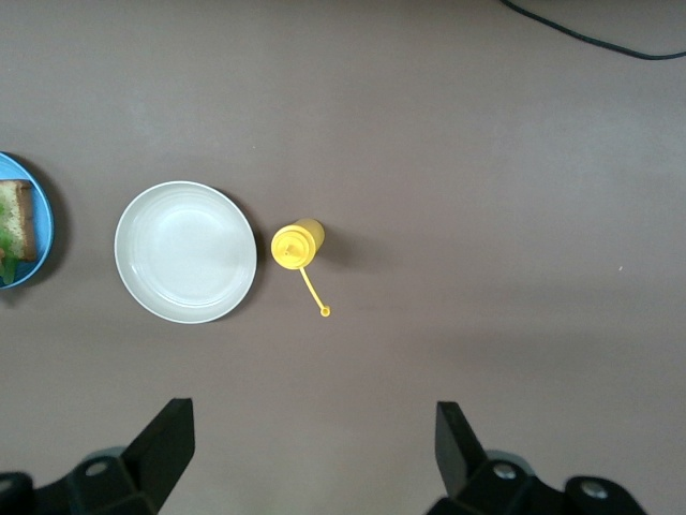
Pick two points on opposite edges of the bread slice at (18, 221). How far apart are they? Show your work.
Actual size ≈ 10.9 cm
Opposite edges: (18, 180), (18, 259)
Size in the image = 259 − 180 = 79 px
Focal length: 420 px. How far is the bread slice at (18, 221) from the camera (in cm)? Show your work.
Distance = focal length × actual size ÷ size in the image = 420 × 10.9 ÷ 79 = 57.9 cm
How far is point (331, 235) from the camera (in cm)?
58.0
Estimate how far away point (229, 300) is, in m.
0.582
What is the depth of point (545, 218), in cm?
56.5
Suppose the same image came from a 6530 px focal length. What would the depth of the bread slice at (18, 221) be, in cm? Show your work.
Distance = focal length × actual size ÷ size in the image = 6530 × 10.9 ÷ 79 = 901.0 cm
